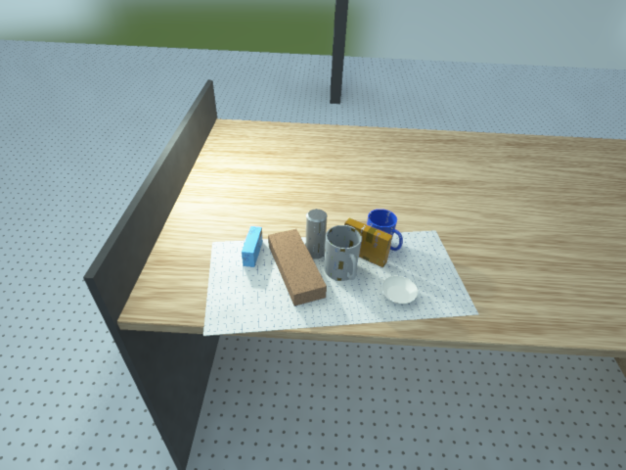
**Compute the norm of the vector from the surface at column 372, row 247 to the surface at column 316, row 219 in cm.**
16.7 cm

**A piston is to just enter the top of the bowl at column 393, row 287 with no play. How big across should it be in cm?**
8.5 cm

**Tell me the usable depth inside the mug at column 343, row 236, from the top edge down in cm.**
10.7 cm

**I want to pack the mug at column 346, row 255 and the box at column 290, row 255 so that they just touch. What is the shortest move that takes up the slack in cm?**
2.8 cm

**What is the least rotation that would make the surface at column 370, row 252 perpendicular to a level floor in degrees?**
0°

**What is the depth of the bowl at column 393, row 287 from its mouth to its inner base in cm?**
1.8 cm

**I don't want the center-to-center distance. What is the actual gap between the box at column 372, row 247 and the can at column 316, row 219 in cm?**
4.9 cm

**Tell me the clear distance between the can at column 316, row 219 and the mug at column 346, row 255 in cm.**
1.8 cm

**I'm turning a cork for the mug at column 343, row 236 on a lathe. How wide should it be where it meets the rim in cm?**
8.2 cm

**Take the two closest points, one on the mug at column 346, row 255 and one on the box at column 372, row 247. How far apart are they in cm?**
2.4 cm

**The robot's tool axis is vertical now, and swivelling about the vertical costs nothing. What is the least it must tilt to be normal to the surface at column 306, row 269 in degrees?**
0°

